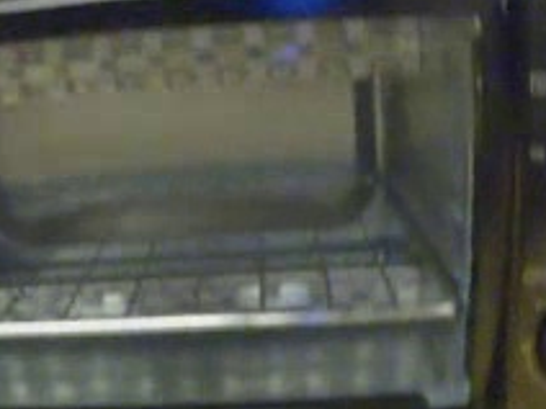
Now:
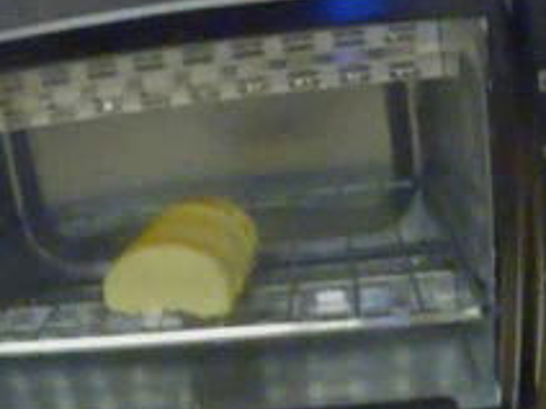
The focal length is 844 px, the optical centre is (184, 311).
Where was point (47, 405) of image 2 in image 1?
[2, 390]
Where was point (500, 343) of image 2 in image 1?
[472, 341]
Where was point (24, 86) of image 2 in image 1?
out of view
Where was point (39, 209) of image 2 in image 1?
out of view
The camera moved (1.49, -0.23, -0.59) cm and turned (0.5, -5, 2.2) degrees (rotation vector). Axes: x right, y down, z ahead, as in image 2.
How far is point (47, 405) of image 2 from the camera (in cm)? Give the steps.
Same point in image 1: (2, 390)
Lens distortion: too large to triangulate
Depth: about 34.1 cm
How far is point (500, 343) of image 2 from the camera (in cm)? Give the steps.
Same point in image 1: (472, 341)
Lens distortion: too large to triangulate
Depth: about 28.5 cm
